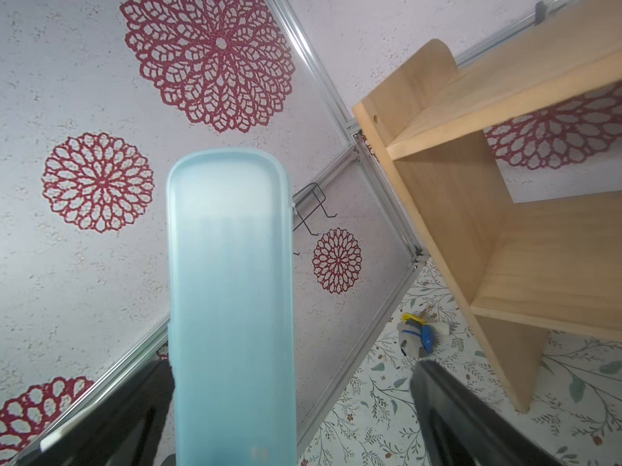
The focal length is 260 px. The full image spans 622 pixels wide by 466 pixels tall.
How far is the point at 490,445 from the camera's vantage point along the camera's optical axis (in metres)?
0.07

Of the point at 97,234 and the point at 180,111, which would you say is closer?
the point at 97,234

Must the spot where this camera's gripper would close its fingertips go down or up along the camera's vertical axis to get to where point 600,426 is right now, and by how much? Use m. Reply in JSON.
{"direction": "down", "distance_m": 0.181}

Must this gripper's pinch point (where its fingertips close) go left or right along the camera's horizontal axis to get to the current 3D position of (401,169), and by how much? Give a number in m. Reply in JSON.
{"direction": "right", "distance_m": 0.101}

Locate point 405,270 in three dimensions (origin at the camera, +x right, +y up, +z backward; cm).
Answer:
(30.1, -11.3, -87.0)

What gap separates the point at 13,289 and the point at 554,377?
855 millimetres

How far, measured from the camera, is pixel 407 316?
0.61m

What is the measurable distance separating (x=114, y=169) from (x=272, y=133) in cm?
34.8

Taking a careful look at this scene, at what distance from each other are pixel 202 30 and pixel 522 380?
842 mm

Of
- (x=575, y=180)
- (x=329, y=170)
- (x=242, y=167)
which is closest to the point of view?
(x=242, y=167)

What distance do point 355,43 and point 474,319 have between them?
575 millimetres

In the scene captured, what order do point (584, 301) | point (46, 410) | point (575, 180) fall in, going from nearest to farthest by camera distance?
1. point (584, 301)
2. point (46, 410)
3. point (575, 180)

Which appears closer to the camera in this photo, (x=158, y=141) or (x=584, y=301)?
(x=584, y=301)

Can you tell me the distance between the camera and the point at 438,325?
587mm

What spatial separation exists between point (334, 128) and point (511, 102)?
590 millimetres

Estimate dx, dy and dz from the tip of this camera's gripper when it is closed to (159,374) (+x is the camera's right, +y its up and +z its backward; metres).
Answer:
(-0.048, 0.002, 0.005)

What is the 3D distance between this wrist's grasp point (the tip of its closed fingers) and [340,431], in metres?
0.56

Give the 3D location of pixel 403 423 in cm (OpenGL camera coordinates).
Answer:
(16.6, -32.3, -49.4)

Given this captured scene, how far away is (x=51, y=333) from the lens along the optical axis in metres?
0.41

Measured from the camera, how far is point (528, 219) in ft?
1.29

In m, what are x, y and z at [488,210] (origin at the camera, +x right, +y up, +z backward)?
(0.248, 0.030, -0.387)

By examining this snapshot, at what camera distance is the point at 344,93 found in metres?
0.70

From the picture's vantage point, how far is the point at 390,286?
2.790ft

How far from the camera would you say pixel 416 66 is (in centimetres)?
31.5

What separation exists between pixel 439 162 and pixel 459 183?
0.05 meters

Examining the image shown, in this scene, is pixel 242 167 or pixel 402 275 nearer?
pixel 242 167

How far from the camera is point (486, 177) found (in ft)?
1.28
